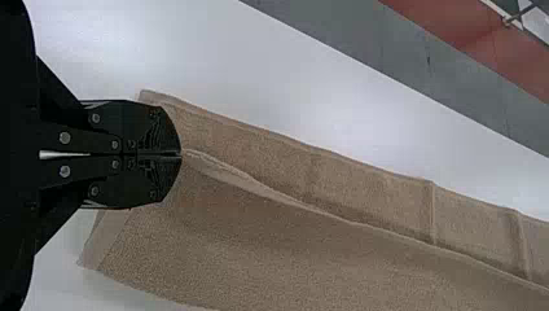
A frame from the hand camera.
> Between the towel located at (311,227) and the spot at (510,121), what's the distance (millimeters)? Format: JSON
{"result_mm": 2609}
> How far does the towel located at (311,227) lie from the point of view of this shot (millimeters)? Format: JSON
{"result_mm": 285}
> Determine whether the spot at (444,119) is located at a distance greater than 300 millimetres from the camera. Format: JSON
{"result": true}
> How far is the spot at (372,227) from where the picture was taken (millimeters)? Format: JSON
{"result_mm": 314}
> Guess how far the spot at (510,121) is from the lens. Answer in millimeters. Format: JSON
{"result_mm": 2151}
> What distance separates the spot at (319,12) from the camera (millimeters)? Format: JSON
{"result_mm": 1625}
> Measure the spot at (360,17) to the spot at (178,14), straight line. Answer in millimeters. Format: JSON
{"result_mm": 1740}
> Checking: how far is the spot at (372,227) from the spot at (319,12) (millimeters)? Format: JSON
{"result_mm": 1602}
